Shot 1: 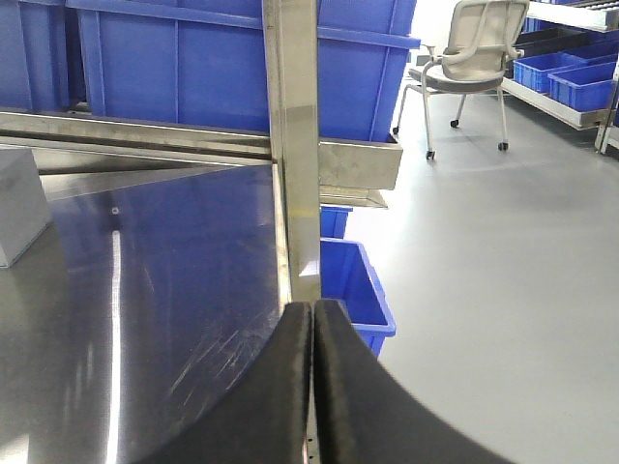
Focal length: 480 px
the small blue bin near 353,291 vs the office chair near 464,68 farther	The office chair.
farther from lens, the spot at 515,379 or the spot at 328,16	The spot at 515,379.
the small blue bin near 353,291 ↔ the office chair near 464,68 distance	6.4 feet.
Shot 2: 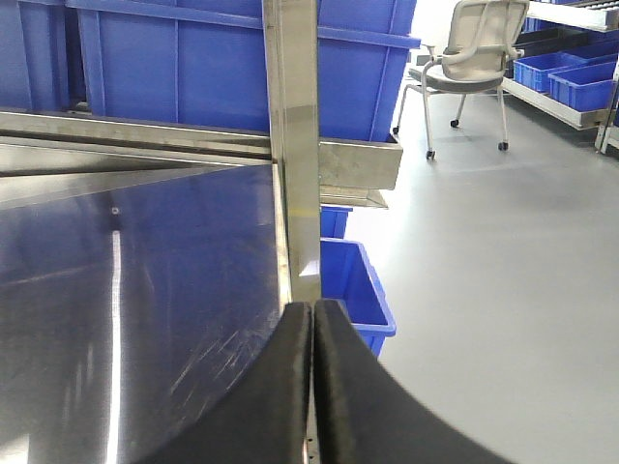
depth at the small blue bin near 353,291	4.0 feet.
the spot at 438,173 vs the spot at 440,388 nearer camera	The spot at 440,388.
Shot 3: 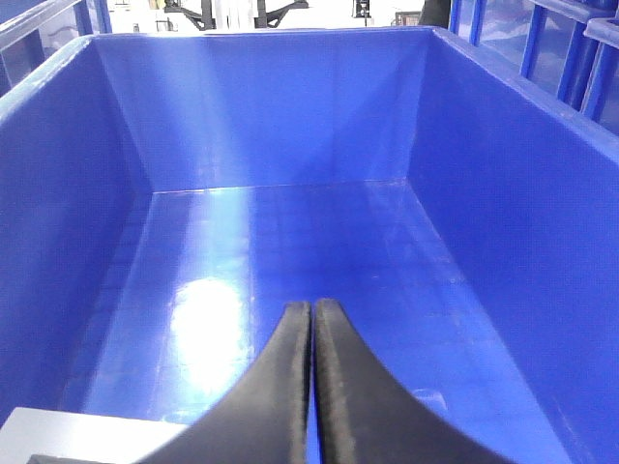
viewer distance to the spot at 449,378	1.1 feet.
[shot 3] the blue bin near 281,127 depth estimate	1.7 feet.
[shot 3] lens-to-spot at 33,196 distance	1.0 feet.
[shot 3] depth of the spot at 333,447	0.2 feet.
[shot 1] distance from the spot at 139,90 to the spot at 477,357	3.9 feet.
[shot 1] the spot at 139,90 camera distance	2.3 feet.
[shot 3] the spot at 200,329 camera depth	1.2 feet.
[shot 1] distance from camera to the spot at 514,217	7.1 feet.
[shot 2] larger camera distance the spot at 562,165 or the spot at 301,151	The spot at 562,165.
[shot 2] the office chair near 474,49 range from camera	8.5 feet.
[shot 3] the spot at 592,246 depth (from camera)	0.8 feet.
